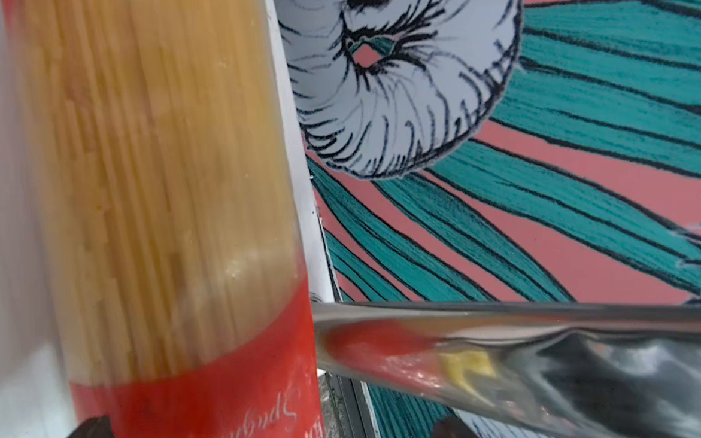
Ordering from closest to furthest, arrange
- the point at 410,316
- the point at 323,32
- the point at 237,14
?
the point at 237,14, the point at 410,316, the point at 323,32

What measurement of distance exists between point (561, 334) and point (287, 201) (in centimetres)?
7.9

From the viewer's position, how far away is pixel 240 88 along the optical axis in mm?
113

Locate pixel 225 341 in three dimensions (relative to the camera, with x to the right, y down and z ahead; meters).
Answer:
(-0.034, 0.031, 0.105)

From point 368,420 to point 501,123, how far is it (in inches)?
10.08

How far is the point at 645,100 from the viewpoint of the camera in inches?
7.98

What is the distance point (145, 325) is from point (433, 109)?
21.5 cm

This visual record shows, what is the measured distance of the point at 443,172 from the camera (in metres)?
0.268

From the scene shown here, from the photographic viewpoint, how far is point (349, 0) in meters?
0.276

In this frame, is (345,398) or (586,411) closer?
(586,411)

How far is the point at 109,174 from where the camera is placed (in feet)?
0.294

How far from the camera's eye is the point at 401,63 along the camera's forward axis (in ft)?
0.873

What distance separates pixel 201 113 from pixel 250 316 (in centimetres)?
5.5

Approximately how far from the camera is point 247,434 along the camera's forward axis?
0.107 metres

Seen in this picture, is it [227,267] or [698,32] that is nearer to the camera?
[227,267]

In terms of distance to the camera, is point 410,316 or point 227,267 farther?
point 410,316

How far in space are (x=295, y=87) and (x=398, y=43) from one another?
0.320 ft

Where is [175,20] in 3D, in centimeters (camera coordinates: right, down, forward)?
(-4.7, -5.0, 9.9)

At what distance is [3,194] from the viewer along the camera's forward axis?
0.097m

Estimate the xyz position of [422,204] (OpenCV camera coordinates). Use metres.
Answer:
(0.045, -0.009, 0.284)

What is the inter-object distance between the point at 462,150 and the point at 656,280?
10.5cm

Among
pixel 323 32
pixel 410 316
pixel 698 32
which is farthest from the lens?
pixel 323 32

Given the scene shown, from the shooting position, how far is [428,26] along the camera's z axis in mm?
250
